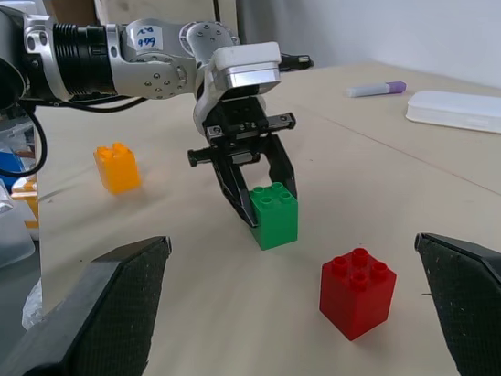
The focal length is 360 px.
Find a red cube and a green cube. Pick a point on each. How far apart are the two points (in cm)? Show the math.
Red cube: pixel (357, 284), depth ≈ 19.7 cm
Green cube: pixel (274, 202), depth ≈ 27.6 cm
Offset in the image plane ≈ 6.6 cm
Depth offset = 27.6 − 19.7 = 7.9 cm
Distance = √(offset in the image plane² + depth offset²) = √(6.6² + 7.9²) = 10.3 cm
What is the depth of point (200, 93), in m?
0.32
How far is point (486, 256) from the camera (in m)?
0.07
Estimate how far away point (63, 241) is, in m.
0.30
